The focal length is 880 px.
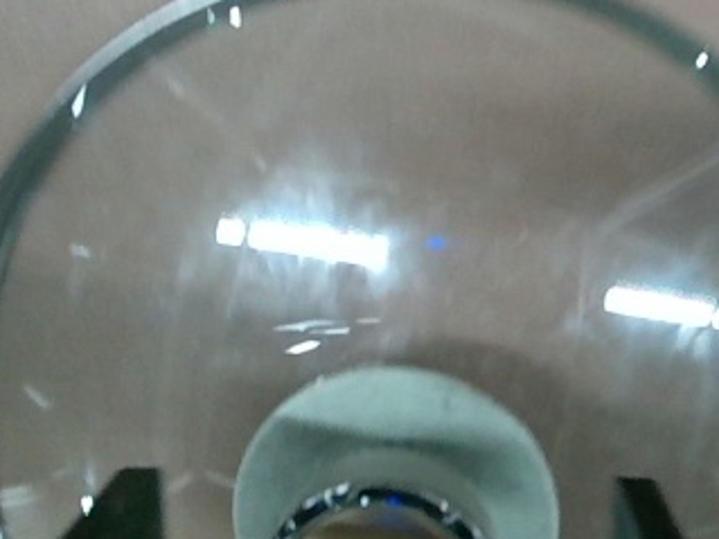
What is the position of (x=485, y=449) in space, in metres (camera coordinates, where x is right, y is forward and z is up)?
(0.026, 0.180, -0.037)

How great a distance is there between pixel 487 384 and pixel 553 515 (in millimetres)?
39

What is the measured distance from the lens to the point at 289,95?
20.6 cm

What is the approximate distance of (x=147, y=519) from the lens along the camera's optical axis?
155 millimetres

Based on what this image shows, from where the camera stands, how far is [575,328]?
0.209 metres

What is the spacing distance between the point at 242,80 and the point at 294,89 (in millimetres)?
13

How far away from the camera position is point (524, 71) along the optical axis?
7.74 inches

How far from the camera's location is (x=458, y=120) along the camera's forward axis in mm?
201

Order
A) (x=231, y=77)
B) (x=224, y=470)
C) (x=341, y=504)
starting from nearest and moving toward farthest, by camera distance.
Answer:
(x=341, y=504) → (x=231, y=77) → (x=224, y=470)

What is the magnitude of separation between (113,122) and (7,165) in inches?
1.15

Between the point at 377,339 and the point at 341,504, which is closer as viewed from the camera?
the point at 341,504

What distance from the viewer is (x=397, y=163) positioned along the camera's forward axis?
0.676 ft

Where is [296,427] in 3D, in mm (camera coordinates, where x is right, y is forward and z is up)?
(-12, 183, -32)

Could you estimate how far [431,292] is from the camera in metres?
0.212

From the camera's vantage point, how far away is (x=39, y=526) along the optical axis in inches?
9.56

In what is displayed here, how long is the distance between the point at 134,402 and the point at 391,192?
0.280 ft

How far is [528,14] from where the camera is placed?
0.193 m

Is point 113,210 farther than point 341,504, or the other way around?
point 113,210

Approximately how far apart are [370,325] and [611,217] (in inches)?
2.51

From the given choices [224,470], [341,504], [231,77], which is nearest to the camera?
[341,504]

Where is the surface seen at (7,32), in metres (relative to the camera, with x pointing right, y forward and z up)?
(-0.084, 0.213, 0.057)

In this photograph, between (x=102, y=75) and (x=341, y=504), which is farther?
(x=102, y=75)

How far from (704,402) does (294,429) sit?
101 millimetres
